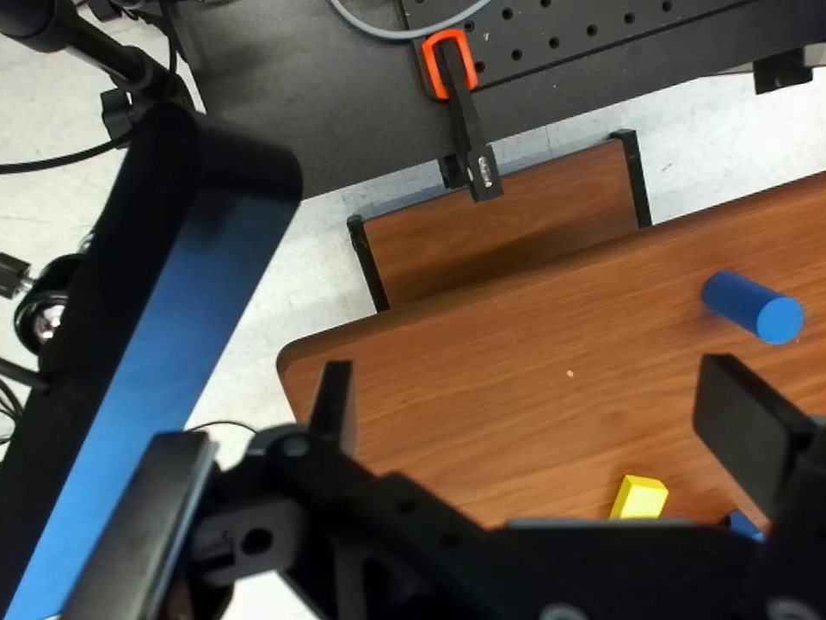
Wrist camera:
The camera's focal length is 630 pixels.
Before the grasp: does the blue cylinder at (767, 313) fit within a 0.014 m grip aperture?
No.
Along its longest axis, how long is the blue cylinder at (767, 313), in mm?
Around 72 mm long.
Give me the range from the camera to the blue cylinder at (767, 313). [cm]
The depth is 38.4 cm.
